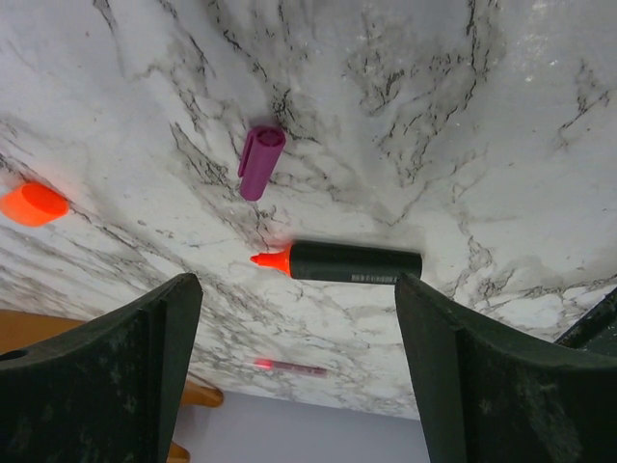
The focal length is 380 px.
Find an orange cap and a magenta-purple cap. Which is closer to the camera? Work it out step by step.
Orange cap: at (33, 204), depth: about 20.8 cm
Magenta-purple cap: at (264, 144), depth: about 14.2 cm
Compare the depths: 14.2 < 20.8
Closer to the camera: magenta-purple cap
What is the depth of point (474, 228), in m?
0.18
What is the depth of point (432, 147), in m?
0.14
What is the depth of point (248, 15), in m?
0.11
